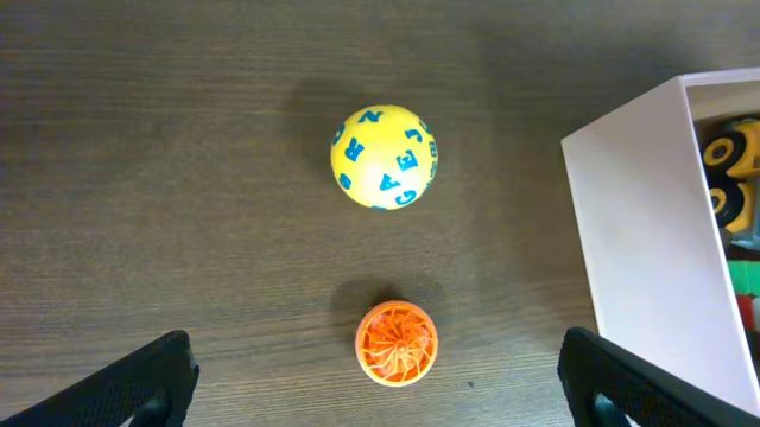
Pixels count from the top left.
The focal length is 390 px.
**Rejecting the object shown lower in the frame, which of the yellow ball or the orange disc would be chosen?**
the yellow ball

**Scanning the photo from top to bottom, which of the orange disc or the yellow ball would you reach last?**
the orange disc

